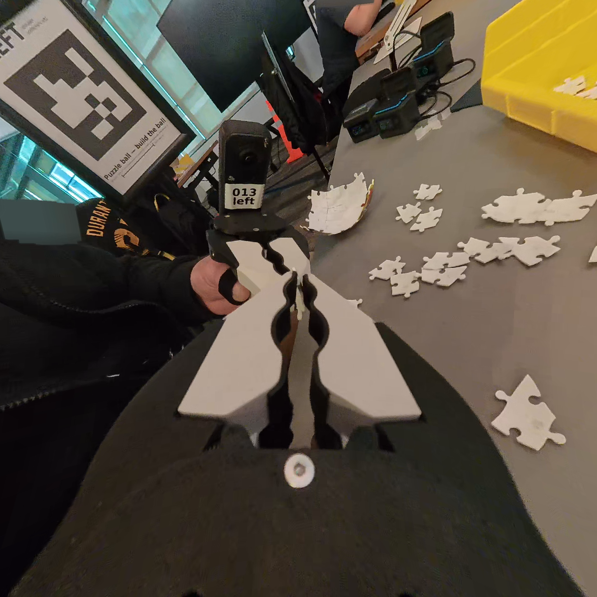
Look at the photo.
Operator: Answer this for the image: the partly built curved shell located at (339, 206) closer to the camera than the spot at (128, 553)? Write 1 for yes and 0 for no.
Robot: 0
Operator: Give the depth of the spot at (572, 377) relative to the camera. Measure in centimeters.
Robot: ~15.4 cm
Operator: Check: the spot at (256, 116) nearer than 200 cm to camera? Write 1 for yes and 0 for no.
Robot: 0
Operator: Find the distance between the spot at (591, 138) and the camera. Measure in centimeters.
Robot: ~20.4 cm
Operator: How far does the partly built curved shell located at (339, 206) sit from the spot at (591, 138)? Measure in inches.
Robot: ~11.1 in
